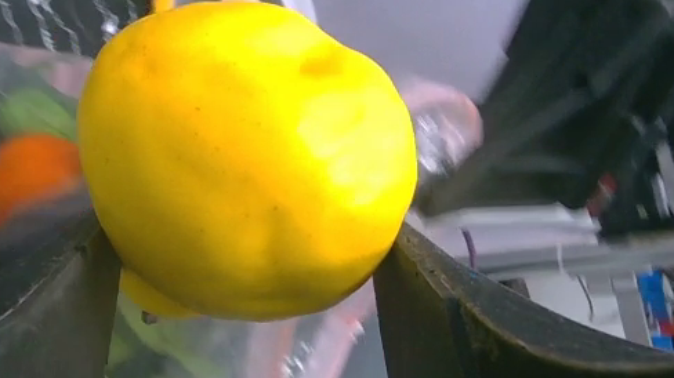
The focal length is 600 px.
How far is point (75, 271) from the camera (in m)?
0.106
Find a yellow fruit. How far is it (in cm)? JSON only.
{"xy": [247, 152], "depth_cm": 10.5}
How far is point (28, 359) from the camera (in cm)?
8.4
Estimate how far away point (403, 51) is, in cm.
82.2
